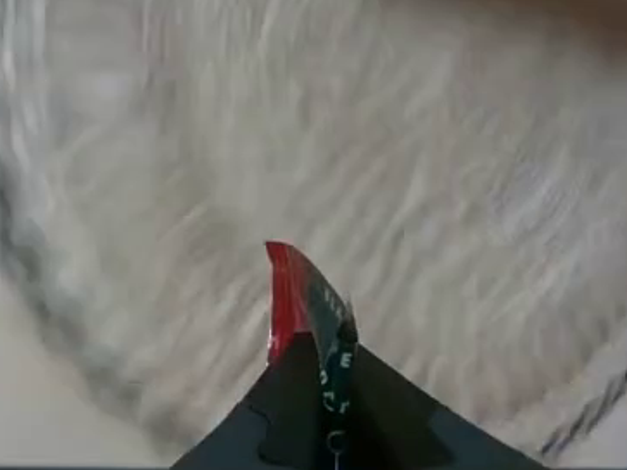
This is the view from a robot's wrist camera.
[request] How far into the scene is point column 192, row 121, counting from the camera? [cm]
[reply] 20.6 centimeters
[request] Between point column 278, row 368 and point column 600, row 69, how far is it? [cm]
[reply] 26.4 centimeters
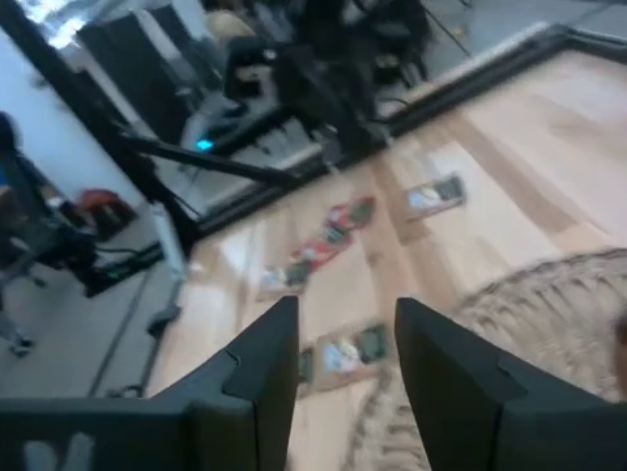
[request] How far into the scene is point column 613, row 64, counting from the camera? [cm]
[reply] 56.6 centimeters
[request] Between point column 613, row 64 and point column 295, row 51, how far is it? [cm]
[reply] 45.3 centimeters
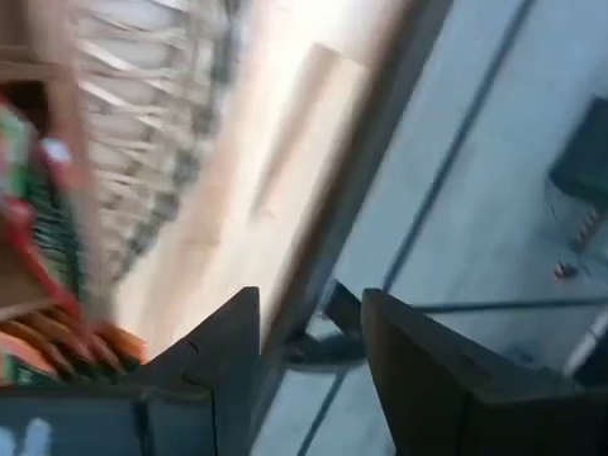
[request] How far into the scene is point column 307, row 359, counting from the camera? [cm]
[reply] 28.3 centimeters
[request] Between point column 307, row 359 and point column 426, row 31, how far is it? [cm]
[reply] 21.6 centimeters
